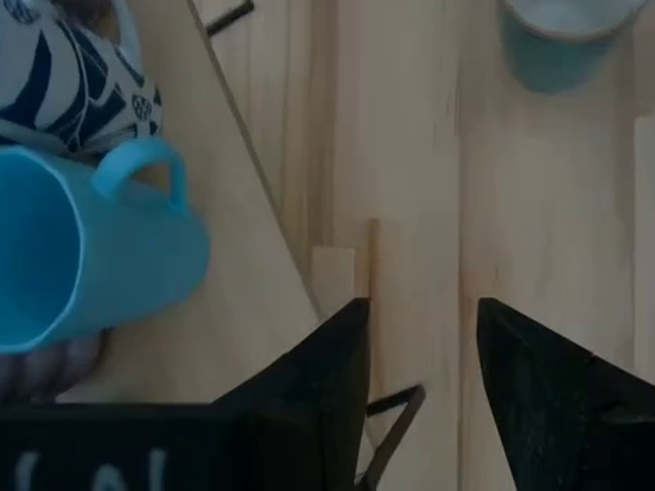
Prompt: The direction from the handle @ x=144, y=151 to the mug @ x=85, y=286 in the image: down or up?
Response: down

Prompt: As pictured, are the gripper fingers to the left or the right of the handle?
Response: right

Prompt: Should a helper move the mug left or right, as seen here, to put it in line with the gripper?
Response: right

